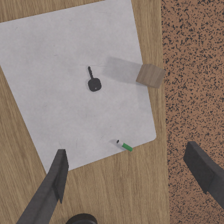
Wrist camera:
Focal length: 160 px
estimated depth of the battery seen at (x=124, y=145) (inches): 15.5
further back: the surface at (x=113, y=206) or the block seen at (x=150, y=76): surface at (x=113, y=206)
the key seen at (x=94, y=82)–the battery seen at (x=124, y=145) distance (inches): 6.5
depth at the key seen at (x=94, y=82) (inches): 13.7
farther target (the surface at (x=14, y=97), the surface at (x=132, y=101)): surface at (x=132, y=101)
